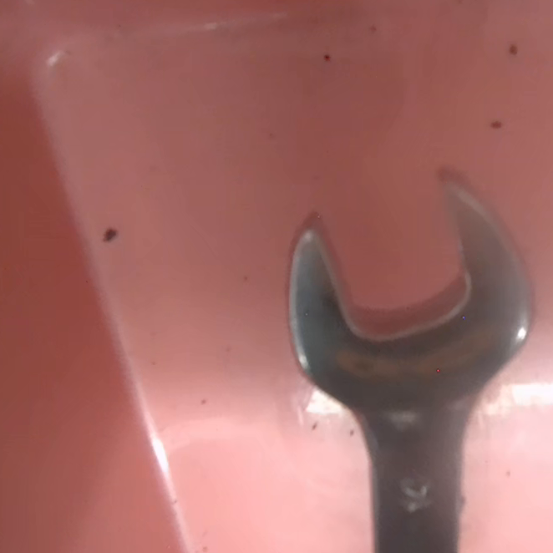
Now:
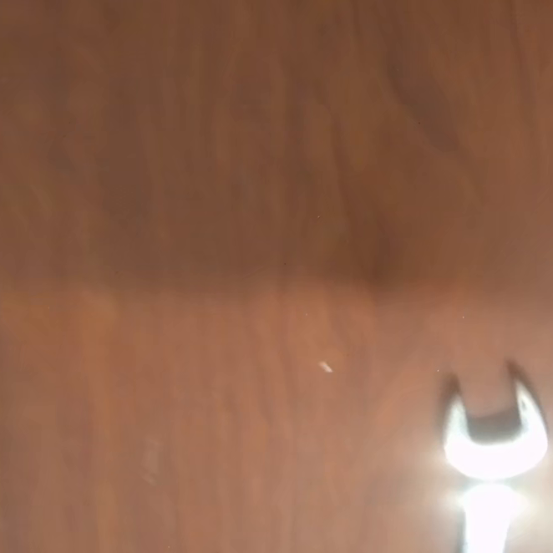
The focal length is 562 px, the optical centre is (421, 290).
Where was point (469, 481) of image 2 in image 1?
out of view
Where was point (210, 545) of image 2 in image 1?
out of view
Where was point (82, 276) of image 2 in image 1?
out of view
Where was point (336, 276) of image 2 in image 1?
out of view
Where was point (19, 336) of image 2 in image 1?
out of view
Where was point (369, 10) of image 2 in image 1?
out of view
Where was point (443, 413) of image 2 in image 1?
out of view
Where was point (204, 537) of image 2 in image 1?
out of view
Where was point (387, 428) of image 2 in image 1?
out of view
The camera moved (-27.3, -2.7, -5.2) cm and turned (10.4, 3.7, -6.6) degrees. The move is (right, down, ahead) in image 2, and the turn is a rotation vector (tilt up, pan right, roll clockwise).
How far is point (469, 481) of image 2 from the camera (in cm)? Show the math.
Match in image 1: out of view, so can't triangulate
Depth ~ 16.7 cm
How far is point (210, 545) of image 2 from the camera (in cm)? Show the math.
Match in image 1: out of view, so can't triangulate
Depth ~ 17.2 cm
